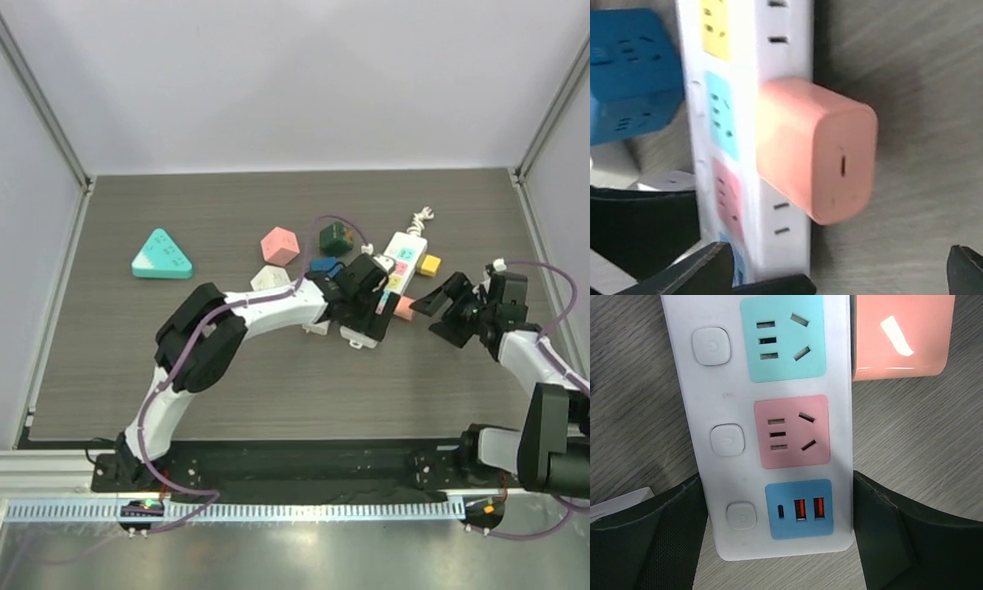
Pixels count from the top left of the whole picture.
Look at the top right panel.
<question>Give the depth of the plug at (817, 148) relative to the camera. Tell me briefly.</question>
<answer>I'd say 15.6 cm.</answer>
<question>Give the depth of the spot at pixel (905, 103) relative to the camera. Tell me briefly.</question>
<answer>I'd say 18.2 cm.</answer>
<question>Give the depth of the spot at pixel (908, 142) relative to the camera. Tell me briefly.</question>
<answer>I'd say 18.6 cm.</answer>
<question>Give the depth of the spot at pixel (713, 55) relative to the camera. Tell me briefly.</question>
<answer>I'd say 21.5 cm.</answer>
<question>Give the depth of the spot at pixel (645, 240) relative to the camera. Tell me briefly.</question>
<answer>I'd say 27.2 cm.</answer>
